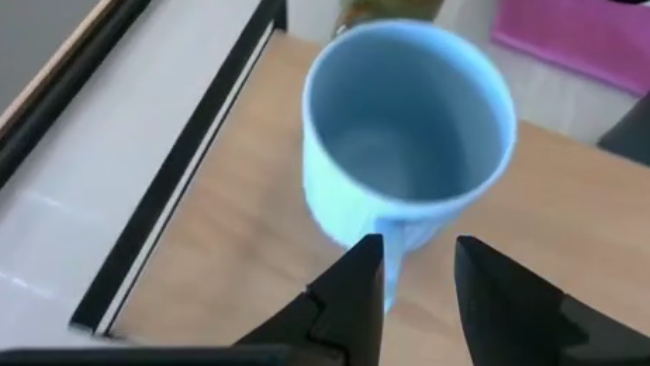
how much deeper in the frame is the spot at [584, 124] than the spot at [412, 214]
288 millimetres

how much deeper in the frame is the spot at [533, 169] than the spot at [410, 35]
82 millimetres

how much deeper in the frame is the spot at [625, 31] than the spot at [38, 255]
104 millimetres

Tell me the distance between the camera and the spot at [272, 34].
300 millimetres

Any idea how far the spot at [38, 255] is from the spot at [533, 169]?
392 millimetres

